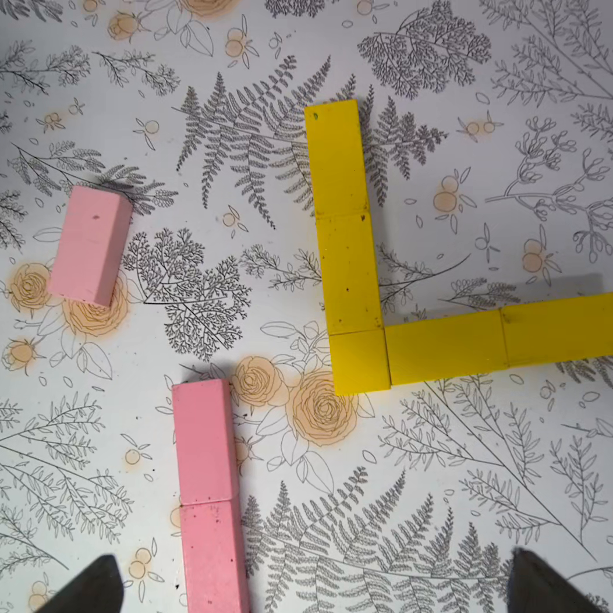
Does the yellow bricks @ x=345, y=242 lie left or right of the jaws?
right
I want to know the distance between the gripper fingertips and the light pink brick @ x=91, y=244.
21.1 cm
What advance is still needed to bring the fingertips level with the yellow bricks @ x=345, y=242?
15.4 cm
Along the gripper frame's vertical axis, how far is the yellow bricks @ x=345, y=242 from where the gripper points?
up 4.2 cm
